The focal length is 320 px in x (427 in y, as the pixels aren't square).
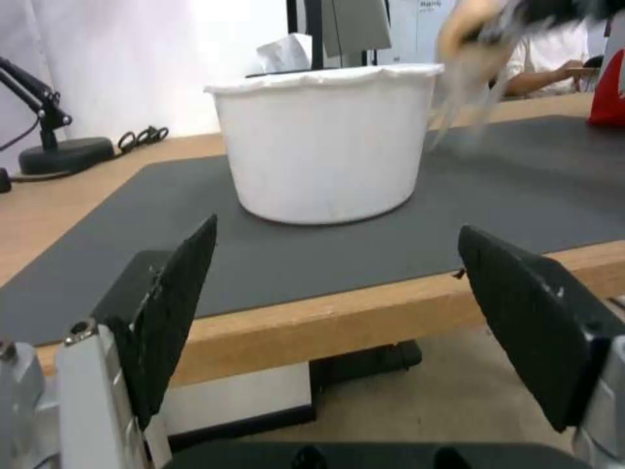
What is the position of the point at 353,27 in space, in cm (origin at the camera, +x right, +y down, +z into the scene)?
(23.9, -90.6, 182.0)

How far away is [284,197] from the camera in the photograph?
0.864ft

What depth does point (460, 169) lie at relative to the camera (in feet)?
1.24

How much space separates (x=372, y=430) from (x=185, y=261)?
1076 mm

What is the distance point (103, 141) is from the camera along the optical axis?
0.60 m

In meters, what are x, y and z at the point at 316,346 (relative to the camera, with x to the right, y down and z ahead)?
(0.003, 0.049, 0.188)

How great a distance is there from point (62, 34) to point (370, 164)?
79.1cm

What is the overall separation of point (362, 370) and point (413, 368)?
0.20 meters

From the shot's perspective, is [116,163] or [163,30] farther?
[163,30]

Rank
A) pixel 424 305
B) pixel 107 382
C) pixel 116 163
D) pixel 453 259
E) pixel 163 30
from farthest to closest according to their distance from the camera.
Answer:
pixel 163 30
pixel 116 163
pixel 453 259
pixel 424 305
pixel 107 382

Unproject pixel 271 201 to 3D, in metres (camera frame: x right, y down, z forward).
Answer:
(-0.035, -0.022, 0.273)

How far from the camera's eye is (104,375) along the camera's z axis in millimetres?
65

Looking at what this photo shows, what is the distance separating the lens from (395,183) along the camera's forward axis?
0.27m

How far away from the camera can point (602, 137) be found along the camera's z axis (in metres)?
0.46

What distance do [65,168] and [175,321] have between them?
0.59m

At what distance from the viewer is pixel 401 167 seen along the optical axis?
27.1 cm

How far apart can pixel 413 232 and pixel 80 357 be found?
0.23 meters

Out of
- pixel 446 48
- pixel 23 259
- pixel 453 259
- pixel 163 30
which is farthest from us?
pixel 163 30

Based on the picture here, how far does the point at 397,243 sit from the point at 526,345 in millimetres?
149

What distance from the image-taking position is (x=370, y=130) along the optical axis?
0.24 m

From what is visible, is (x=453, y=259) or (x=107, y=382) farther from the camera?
(x=453, y=259)

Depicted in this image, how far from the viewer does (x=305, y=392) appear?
1.06 m

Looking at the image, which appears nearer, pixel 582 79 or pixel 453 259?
pixel 453 259
